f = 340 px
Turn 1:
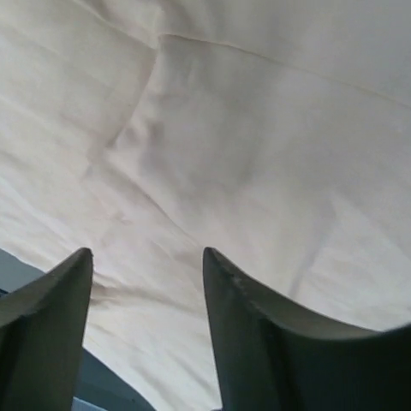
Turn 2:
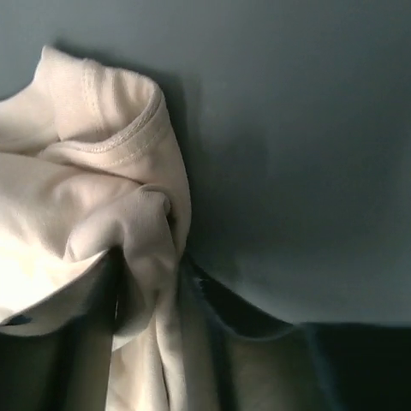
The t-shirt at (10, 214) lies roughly 7.0 cm from the fingertips.
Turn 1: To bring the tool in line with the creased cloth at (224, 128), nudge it right.
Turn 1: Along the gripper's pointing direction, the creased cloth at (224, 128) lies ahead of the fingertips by 5.8 cm.
